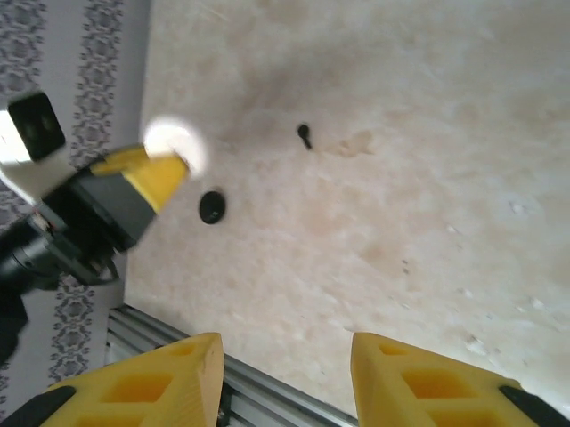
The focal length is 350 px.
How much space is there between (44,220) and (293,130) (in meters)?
0.28

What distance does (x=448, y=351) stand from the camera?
0.966 feet

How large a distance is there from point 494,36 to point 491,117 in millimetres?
68

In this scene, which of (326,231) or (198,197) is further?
(198,197)

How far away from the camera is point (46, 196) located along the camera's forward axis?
0.23 meters

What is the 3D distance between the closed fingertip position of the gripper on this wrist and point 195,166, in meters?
0.18

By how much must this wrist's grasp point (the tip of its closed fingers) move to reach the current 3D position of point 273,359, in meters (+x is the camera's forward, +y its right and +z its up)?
(0.334, -0.014, -0.139)

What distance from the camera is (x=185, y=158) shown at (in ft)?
0.79

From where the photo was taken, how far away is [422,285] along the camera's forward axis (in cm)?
31.3

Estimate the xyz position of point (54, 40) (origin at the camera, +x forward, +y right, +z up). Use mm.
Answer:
(658, -437, 336)

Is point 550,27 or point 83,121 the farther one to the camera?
point 83,121

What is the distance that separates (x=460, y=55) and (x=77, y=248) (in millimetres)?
344

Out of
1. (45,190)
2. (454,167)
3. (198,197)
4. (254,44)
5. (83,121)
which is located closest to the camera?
(45,190)

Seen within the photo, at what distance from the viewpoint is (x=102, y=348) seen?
746mm

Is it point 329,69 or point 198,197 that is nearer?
point 329,69

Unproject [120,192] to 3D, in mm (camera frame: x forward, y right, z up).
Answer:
(234, -110, 17)

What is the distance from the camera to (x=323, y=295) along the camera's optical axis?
384 millimetres

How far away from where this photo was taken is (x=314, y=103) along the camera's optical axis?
1.351ft

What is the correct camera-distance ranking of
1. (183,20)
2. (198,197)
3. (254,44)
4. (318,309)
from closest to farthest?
(318,309) → (254,44) → (198,197) → (183,20)

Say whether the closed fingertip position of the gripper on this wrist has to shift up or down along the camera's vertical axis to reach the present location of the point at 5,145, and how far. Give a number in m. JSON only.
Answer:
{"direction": "up", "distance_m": 0.081}

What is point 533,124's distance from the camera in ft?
0.87

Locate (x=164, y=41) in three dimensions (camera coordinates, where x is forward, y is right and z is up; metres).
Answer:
(0.675, -0.235, 0.342)

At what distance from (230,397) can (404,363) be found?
1.540ft

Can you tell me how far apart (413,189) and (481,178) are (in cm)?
5.7

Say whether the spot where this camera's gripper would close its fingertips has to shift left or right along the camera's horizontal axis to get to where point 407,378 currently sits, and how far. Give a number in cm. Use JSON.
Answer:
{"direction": "right", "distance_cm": 2.4}

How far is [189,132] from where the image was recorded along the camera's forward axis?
234 millimetres

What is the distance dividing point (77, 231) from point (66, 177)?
54 millimetres
